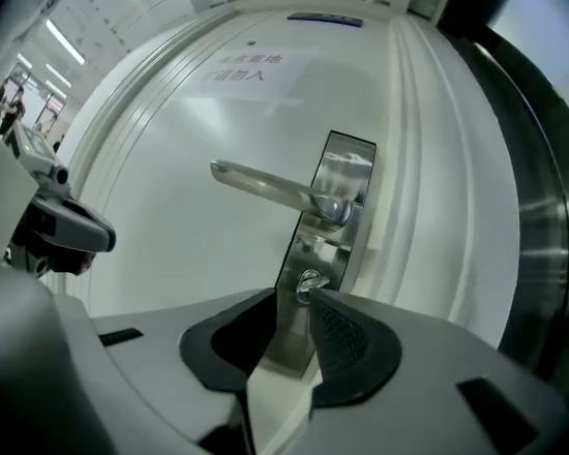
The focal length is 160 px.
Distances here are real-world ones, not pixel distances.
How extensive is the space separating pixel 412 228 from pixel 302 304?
5.75 inches

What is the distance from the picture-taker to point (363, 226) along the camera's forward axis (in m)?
0.173

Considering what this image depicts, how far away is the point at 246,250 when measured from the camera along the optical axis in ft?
0.637

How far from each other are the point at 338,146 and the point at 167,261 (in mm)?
301

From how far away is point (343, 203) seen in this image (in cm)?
12.2

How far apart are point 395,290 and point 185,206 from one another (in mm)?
288

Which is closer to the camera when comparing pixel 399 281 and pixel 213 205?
pixel 399 281

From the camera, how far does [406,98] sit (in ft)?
0.526

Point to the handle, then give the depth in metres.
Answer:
(270, 189), 0.129 metres

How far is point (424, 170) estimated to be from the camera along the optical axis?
0.139 meters

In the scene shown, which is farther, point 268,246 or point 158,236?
point 158,236

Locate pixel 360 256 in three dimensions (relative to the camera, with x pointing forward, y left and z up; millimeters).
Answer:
(167, -86, -35)

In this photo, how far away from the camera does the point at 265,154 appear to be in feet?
0.686

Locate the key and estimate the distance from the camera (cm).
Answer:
(310, 280), 17.0 cm

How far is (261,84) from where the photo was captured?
0.232 m

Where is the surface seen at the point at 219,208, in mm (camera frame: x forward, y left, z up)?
(207, 89, 25)

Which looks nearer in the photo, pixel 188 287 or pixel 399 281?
pixel 399 281

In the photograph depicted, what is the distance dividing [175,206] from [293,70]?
0.343 meters

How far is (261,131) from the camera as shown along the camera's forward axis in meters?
0.215

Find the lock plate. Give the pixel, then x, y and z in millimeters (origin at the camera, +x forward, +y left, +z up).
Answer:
[323, 244], at (172, -43, -20)
